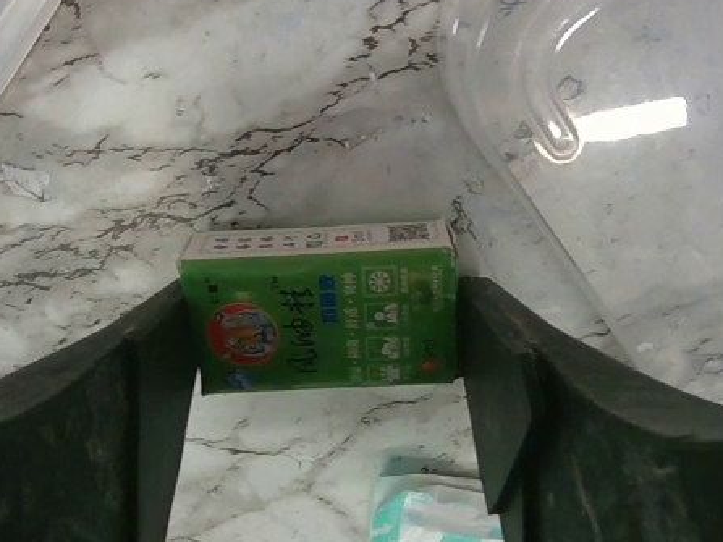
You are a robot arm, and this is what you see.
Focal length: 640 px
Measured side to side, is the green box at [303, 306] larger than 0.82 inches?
yes
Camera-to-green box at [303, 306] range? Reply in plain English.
It's roughly 5.1 inches from the lens.
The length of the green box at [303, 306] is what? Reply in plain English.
I make the green box at [303, 306] about 2.1 inches.
